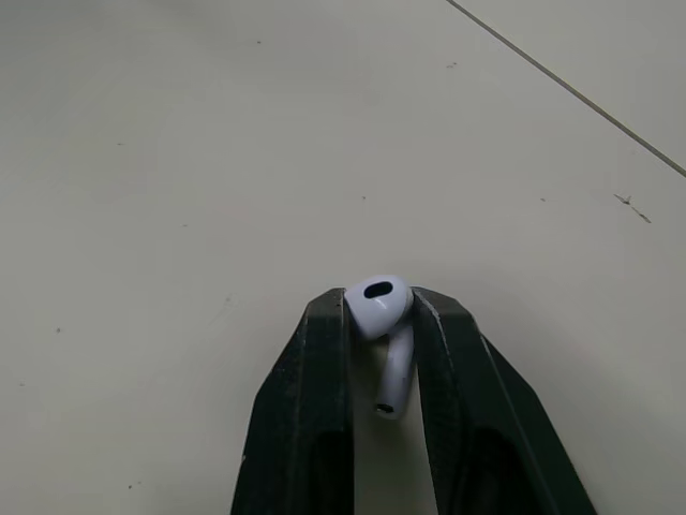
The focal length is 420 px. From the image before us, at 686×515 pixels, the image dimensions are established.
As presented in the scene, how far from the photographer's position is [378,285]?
91 mm

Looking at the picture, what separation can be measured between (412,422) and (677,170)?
12.5 cm

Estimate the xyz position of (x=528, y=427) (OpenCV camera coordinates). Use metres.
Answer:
(0.027, 0.025, 0.061)

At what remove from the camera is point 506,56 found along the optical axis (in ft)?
0.54

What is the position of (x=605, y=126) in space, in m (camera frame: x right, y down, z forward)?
(0.092, -0.047, 0.144)

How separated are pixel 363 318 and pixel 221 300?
0.04 m

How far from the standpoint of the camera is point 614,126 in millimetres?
144

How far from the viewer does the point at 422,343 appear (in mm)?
81

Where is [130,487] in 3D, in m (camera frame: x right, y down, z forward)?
(-0.046, 0.049, 0.088)

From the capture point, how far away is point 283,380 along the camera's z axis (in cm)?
6.7

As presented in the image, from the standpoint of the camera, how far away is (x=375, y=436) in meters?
0.09

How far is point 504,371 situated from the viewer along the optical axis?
0.07m

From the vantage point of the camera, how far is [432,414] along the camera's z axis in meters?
0.07

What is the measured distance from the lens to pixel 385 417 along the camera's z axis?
92 mm
